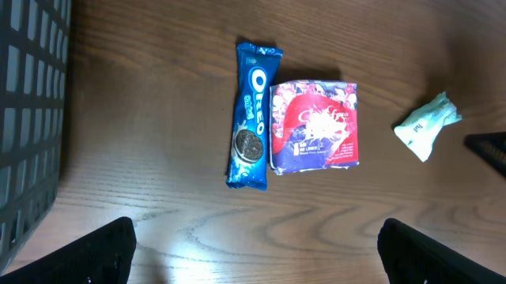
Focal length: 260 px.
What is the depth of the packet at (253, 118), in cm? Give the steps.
Physical span ≈ 19.0 cm
Opposite edges: (248, 185), (260, 46)
Span in the image = sqrt((260 - 248)^2 + (185 - 46)^2) = 140 px
Depth = focal length * physical span / span in the image = 260 * 19.0 / 140 = 35.3 cm
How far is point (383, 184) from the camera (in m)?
0.47
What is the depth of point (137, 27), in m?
0.31
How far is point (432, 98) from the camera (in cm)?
48.6
